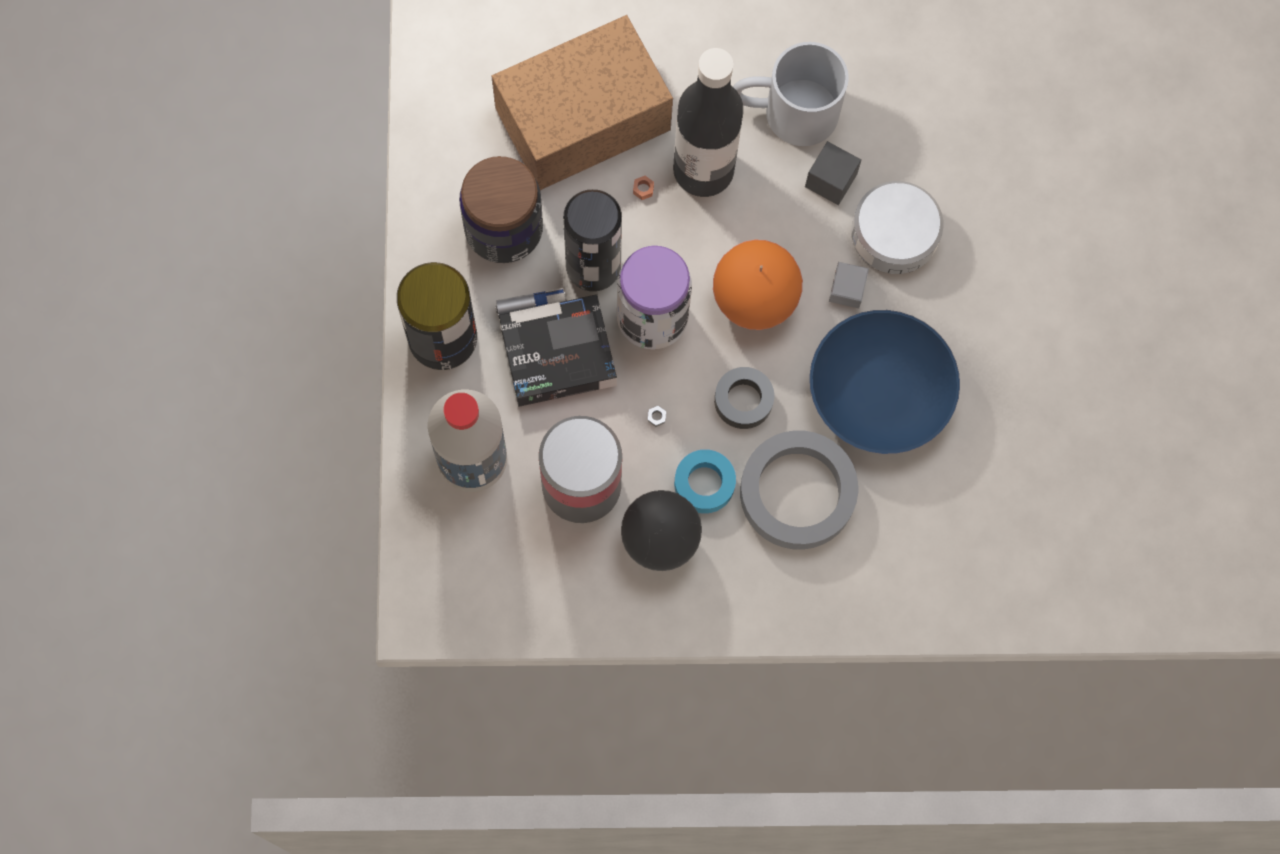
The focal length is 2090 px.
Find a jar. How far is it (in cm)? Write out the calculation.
Pixel: (501, 209)
Edge pixels: (461, 213), (541, 206)
Apparent span = √((541 - 461)² + (213 - 206)²) = 80 px
Physical span ≈ 7.3 cm
Depth = focal length · physical span / apparent span = 2090 · 7.3 / 80 = 190.7 cm
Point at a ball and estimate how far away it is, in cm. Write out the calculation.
Pixel: (661, 530)
Edge pixels: (621, 530), (701, 530)
Apparent span = 701 - 621 = 80 px
Physical span ≈ 7.2 cm
Depth = focal length · physical span / apparent span = 2090 · 7.2 / 80 = 188.1 cm
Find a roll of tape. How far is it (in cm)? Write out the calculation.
Pixel: (744, 379)
Edge pixels: (744, 367), (744, 428)
Apparent span = 428 - 367 = 61 px
Physical span ≈ 5.8 cm
Depth = focal length · physical span / apparent span = 2090 · 5.8 / 61 = 198.7 cm
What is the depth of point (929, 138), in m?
2.05
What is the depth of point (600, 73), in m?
1.98
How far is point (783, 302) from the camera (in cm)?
193.3
